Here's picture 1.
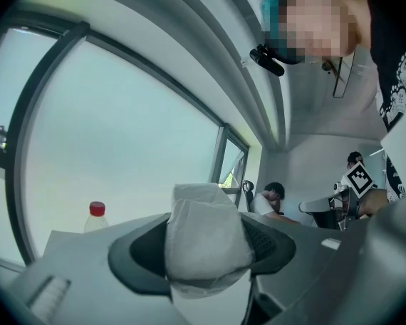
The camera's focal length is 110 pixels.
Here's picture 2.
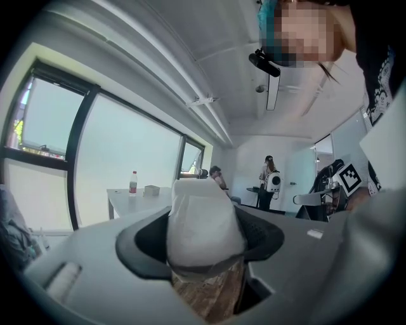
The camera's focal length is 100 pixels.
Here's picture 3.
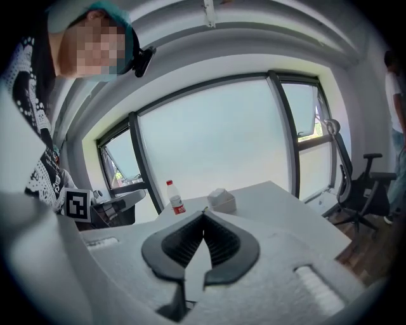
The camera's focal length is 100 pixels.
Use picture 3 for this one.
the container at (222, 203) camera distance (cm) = 46
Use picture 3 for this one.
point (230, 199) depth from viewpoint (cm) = 47
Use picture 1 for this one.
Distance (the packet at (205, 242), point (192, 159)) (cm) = 100
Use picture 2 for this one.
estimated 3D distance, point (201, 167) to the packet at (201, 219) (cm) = 256
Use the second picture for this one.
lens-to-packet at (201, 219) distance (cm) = 8
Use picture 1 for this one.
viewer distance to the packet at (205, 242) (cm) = 8
